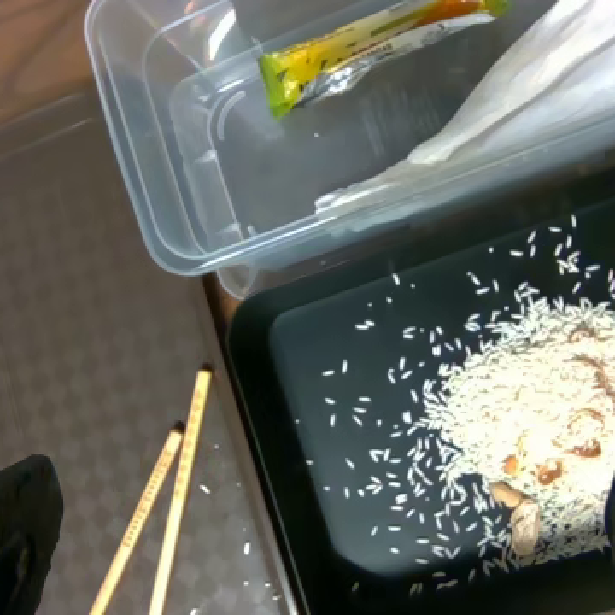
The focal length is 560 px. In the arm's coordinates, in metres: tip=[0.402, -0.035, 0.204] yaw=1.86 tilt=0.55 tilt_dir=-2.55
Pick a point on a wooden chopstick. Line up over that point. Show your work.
Wooden chopstick: at (173, 441)
Where the gripper would land: (396, 405)
Gap right in the picture: about -0.129 m
Gap up in the picture: about -0.023 m
Picture right, in the arm's axes = (cos(yaw), sin(yaw)) = (cos(1.86), sin(1.86)) = (-0.285, 0.958)
Picture up, in the arm's axes = (-sin(yaw), cos(yaw)) = (-0.958, -0.285)
Move = gap right * picture right + gap up * picture up = -0.129 * (-0.285, 0.958) + (-0.023) * (-0.958, -0.285) = (0.059, -0.117) m
New position = tip + move = (0.402, -0.035) + (0.059, -0.117) = (0.461, -0.152) m
Distance to move = sqrt(0.059^2 + (-0.117)^2) = 0.131 m
Lined up to begin with (within 0.02 m)? 0.131 >= 0.02, so no
